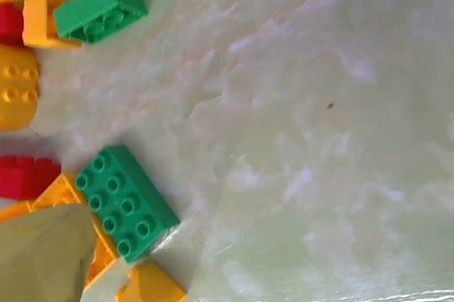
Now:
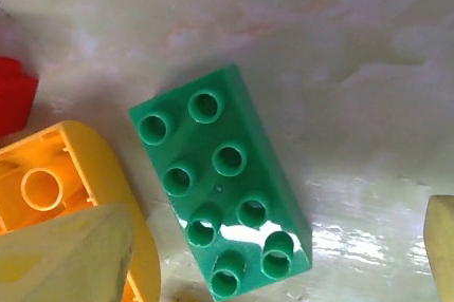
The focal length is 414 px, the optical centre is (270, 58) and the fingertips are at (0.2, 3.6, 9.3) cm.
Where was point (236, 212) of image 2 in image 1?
[121, 211]
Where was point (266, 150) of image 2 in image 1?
[133, 173]
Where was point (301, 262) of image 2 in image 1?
[157, 227]
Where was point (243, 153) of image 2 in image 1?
[117, 180]
